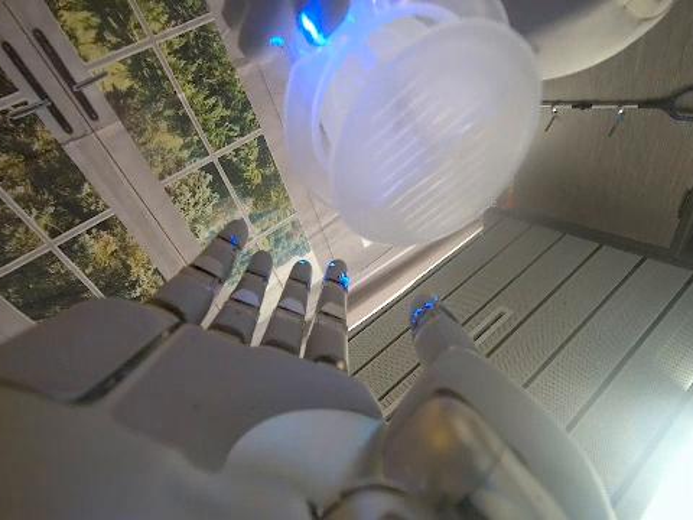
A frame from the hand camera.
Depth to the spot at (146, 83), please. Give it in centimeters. I'd say 56.3cm.
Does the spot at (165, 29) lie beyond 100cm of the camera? nope
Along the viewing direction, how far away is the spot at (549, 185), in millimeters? I'd estimate 2075mm.
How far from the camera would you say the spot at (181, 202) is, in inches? Approximately 25.7in.
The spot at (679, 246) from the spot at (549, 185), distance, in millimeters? Around 657mm.
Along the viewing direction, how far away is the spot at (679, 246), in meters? About 1.694m.
